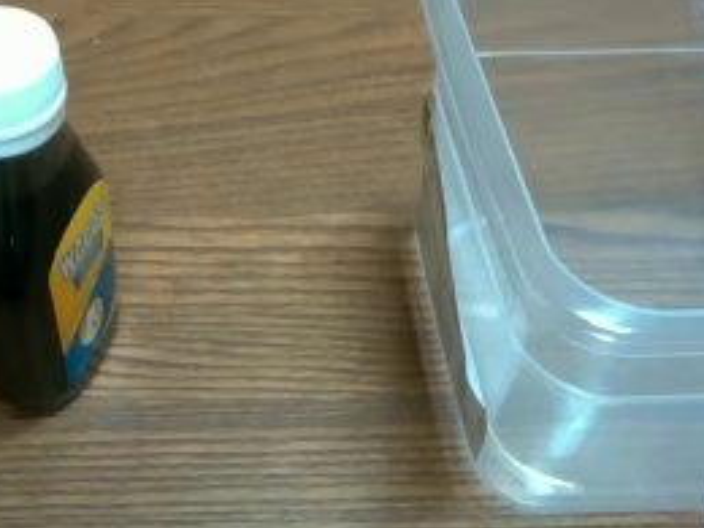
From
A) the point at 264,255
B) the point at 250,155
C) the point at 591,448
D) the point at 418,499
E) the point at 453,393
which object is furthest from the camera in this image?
the point at 250,155

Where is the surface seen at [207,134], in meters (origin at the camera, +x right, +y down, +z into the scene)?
(-0.056, -0.050, 0.330)

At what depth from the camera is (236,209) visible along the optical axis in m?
0.307

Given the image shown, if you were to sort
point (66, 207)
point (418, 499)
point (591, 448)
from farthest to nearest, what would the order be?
point (418, 499), point (591, 448), point (66, 207)

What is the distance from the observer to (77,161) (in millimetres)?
206

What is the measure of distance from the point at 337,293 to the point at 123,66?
142 millimetres

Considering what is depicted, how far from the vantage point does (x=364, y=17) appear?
0.390 meters

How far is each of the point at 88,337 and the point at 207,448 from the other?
1.79 inches

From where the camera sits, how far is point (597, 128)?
298mm

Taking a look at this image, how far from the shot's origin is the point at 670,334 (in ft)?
0.570

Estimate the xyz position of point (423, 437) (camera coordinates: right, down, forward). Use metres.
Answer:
(0.020, 0.049, 0.258)

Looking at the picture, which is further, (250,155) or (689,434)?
(250,155)

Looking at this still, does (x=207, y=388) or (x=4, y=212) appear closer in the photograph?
(x=4, y=212)

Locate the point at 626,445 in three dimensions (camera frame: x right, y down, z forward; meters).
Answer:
(0.066, 0.043, 0.223)

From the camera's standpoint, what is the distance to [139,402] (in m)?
0.254

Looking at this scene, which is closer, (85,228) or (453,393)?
(85,228)

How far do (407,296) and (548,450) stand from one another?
8.0 centimetres

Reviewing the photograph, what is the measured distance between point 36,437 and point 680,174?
23.3 centimetres

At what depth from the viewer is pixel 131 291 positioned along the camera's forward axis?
0.279 m

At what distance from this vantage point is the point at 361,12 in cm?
39.1

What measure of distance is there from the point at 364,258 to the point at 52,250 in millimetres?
120

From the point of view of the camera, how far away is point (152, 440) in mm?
247

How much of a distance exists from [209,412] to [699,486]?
133 mm
